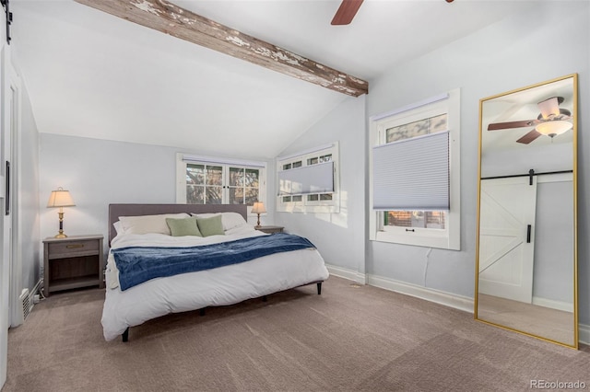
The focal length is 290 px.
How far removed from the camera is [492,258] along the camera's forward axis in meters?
2.56

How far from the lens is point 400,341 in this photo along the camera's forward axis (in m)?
2.14

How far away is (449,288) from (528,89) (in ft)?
6.30

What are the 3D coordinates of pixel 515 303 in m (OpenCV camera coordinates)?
(1.82, 0.88, 2.39)

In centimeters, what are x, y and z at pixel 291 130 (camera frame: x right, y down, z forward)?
(-5, -111, 492)

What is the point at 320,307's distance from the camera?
2863mm

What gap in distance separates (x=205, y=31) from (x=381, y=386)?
2.92 m

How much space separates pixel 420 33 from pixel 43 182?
4.65 metres

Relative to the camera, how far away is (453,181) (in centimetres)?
290

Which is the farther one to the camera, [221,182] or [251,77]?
[221,182]

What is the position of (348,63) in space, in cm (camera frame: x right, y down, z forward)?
(60, -152, 332)

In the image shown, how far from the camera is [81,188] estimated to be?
3893mm

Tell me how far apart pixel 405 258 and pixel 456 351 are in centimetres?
138

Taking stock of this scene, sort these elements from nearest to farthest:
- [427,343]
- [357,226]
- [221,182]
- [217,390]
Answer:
[217,390], [427,343], [357,226], [221,182]

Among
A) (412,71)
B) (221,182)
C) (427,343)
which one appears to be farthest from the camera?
(221,182)

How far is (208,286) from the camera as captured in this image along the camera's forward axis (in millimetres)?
2459

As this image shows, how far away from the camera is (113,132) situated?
3.99 m

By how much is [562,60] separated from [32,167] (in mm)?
5135

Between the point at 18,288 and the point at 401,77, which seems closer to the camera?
the point at 18,288

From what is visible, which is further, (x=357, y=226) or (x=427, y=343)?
(x=357, y=226)

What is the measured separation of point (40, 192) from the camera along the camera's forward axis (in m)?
3.63

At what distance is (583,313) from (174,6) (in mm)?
3876

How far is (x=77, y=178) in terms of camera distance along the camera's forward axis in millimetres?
3869
